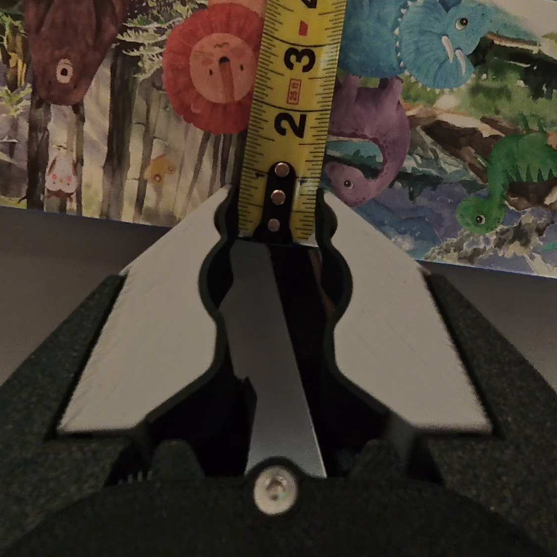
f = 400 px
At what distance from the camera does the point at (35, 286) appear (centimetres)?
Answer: Roughly 16.5 centimetres
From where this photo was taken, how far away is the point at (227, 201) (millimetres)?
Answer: Roughly 122 millimetres
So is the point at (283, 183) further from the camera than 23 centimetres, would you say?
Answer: No
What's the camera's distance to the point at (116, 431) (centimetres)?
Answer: Roughly 6.6 centimetres
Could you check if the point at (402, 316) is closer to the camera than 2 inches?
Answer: No
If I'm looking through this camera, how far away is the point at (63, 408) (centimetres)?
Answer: Roughly 6.9 centimetres
